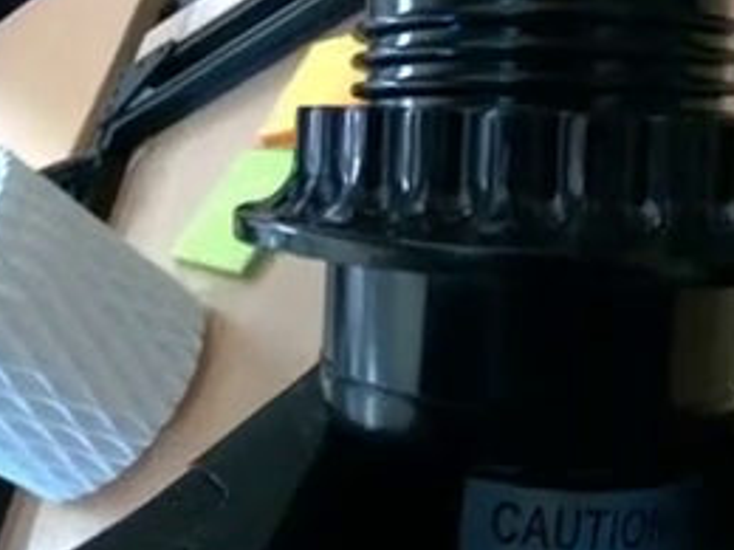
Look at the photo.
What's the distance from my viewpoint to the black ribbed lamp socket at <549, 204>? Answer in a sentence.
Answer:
That's 2.7 in.
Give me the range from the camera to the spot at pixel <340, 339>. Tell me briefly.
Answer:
About 3.2 in from the camera.
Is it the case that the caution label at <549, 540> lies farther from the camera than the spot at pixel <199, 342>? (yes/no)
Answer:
No.
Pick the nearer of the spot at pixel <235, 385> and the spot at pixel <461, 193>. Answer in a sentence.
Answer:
The spot at pixel <461, 193> sits closer.
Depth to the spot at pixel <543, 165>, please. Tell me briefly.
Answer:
Estimated at 2.7 in.
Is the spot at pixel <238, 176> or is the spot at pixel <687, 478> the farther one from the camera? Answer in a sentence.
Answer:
The spot at pixel <238, 176> lies farther out.
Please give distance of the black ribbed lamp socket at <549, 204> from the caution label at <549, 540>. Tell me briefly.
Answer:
Around 1.1 in.
